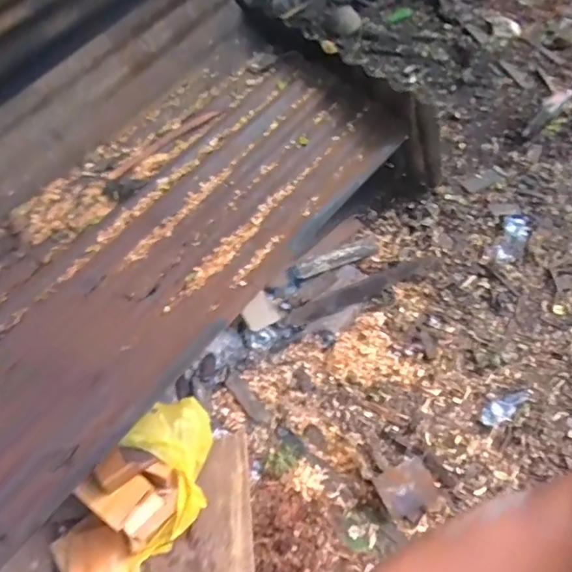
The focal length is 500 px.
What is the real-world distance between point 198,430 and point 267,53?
103.7 cm

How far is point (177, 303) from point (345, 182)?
501 mm

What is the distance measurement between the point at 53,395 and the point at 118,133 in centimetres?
66.7

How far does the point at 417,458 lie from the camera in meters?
1.280

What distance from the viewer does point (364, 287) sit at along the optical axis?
4.901 feet

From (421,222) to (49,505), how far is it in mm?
1268

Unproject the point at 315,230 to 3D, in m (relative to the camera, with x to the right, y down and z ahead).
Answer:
(0.071, -0.131, 1.200)

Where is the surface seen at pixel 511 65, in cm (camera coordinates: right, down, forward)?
(82.4, -80.5, 184.1)

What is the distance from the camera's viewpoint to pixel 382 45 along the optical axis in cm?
203.4

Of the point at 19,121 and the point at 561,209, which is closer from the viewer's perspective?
the point at 19,121

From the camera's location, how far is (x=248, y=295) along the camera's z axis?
1.137m

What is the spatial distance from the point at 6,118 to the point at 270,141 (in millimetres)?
606

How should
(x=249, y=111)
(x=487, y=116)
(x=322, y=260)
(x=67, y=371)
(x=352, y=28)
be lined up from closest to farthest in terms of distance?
(x=67, y=371)
(x=249, y=111)
(x=322, y=260)
(x=487, y=116)
(x=352, y=28)

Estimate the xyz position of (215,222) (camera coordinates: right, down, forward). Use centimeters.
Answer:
(-16.4, -14.8, 117.7)

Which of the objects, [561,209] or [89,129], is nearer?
[89,129]

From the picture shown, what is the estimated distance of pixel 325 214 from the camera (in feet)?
3.939

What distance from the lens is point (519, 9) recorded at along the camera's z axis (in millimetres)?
1913

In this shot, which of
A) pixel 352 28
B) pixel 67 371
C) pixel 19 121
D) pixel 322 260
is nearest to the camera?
pixel 67 371

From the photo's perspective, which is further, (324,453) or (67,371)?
(324,453)

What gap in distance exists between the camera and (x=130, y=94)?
129.2 centimetres

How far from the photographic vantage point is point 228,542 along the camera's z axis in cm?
115.5

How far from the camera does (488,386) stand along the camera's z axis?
1.359 metres

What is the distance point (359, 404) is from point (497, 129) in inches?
43.59
